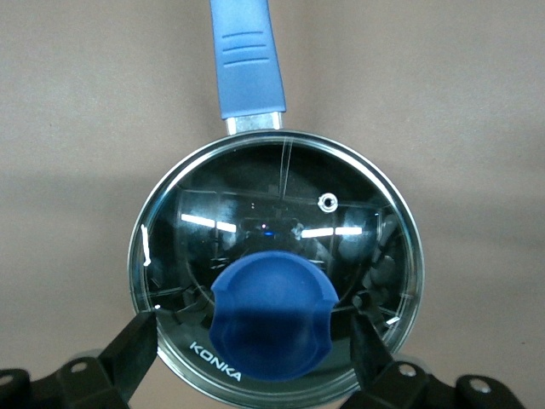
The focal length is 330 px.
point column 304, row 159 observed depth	7.3 inches
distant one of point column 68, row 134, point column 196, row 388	point column 68, row 134
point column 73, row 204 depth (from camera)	10.8 inches
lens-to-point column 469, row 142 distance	10.3 inches
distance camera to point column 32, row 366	11.6 inches
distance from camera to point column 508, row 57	10.0 inches
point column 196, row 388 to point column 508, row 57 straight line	12.9 inches
